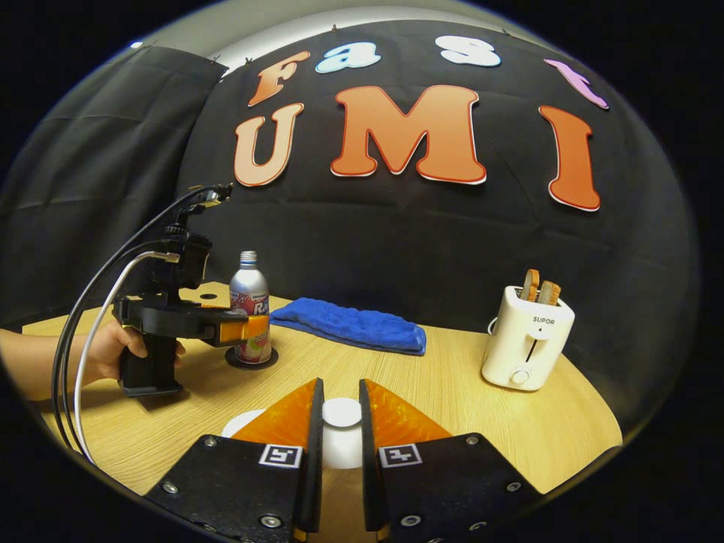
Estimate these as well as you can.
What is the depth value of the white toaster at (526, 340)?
27.7 centimetres.
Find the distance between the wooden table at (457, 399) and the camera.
29.0 centimetres.
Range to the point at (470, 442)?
6.4 centimetres.
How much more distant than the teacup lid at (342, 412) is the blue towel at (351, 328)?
37.8 centimetres.
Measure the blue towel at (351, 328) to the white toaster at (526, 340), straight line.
33.6 centimetres.
